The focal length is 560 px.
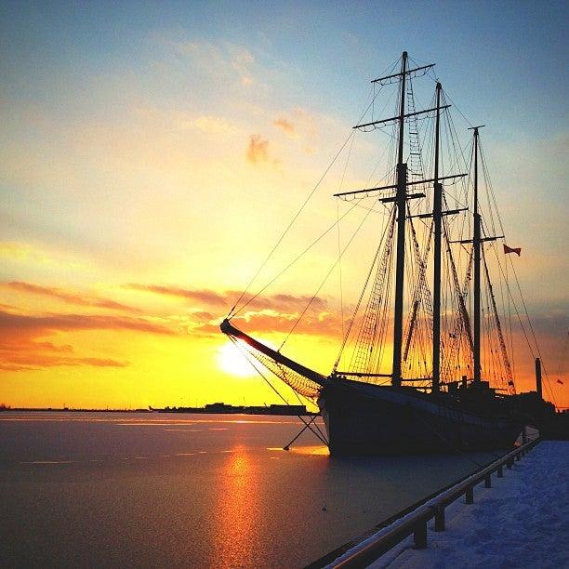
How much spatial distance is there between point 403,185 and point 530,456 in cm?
2093

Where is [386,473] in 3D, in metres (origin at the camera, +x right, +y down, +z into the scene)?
(5.37, 9.98, 29.75)

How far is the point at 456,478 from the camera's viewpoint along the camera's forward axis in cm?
2848

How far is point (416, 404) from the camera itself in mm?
37906

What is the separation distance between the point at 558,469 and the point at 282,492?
11.3 metres

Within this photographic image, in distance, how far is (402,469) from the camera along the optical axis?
104ft

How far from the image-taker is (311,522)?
682 inches

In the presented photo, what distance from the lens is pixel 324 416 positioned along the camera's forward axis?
4103 centimetres

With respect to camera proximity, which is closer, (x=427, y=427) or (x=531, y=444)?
(x=531, y=444)

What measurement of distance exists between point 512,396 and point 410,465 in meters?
30.5

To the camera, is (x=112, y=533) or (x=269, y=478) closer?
(x=112, y=533)

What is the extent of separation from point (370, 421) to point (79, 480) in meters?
18.7

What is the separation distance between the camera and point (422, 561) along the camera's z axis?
8.16 metres

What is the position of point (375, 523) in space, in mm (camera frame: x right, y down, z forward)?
(2682, 7082, 16688)

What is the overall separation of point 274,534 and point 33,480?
63.6ft

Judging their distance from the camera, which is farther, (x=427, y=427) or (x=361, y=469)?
(x=427, y=427)

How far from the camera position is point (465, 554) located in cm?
844

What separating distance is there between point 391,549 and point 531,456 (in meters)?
24.3

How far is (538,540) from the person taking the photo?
30.8 ft

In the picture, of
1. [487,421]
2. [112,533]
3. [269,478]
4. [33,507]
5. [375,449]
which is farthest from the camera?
[487,421]

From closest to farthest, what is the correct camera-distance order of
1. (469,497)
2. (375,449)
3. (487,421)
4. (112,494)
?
1. (469,497)
2. (112,494)
3. (375,449)
4. (487,421)

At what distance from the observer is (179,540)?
605 inches

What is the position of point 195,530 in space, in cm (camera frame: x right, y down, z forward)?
(-262, 726, 1666)
